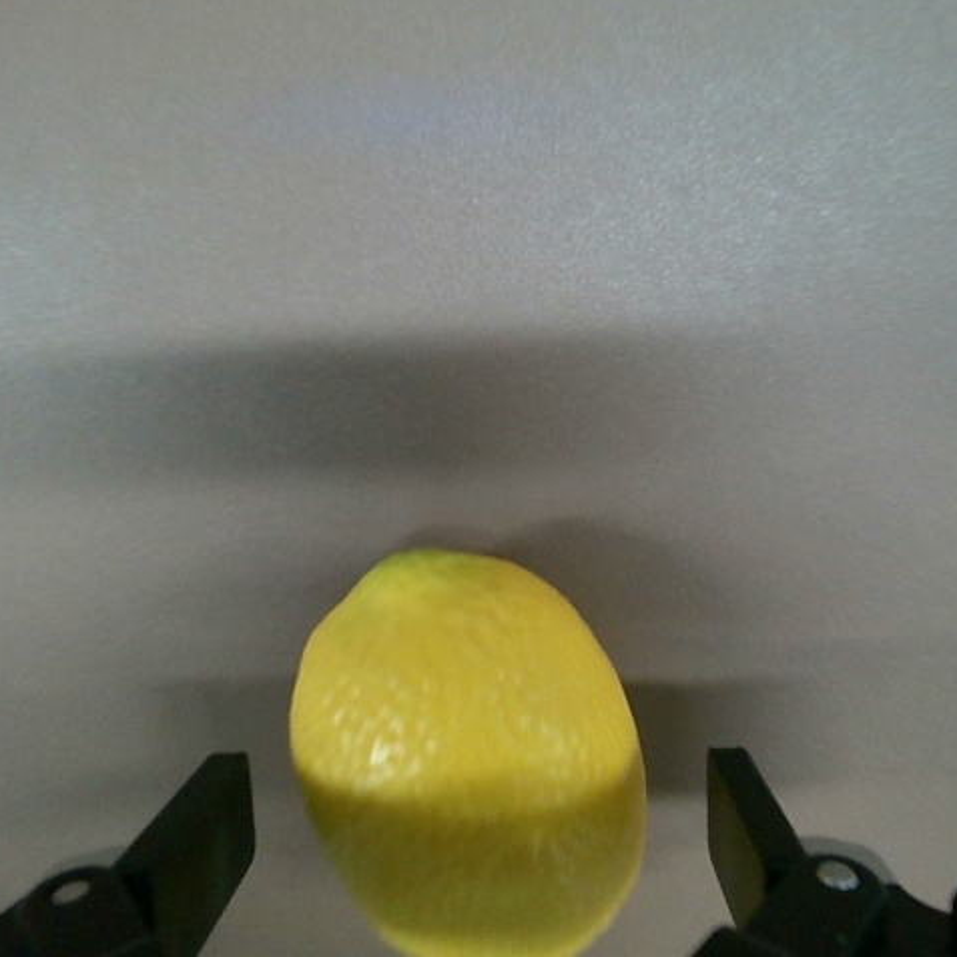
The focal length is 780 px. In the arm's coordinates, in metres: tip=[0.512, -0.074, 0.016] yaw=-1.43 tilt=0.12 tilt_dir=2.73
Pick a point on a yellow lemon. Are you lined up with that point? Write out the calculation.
Yellow lemon: at (468, 753)
Where the gripper would land: (481, 761)
Offset right in the image ≈ 0.002 m
Offset up in the image ≈ 0.020 m
Image right, in the arm's axes = (cos(yaw), sin(yaw)) = (cos(-1.43), sin(-1.43)) = (0.140, -0.990)
Image up, in the arm's axes = (-sin(yaw), cos(yaw)) = (0.990, 0.140)
Move = offset right · image right + offset up · image up = 0.002 · (0.140, -0.990) + 0.020 · (0.990, 0.140) = (0.020, 0.001) m
Target = tip + move = (0.512, -0.074) + (0.020, 0.001) = (0.532, -0.073) m
Distance to move = √(0.020² + 0.001²) = 0.02002 m
Lined up (within 0.02 m)? 0.02002 ≥ 0.02, so no
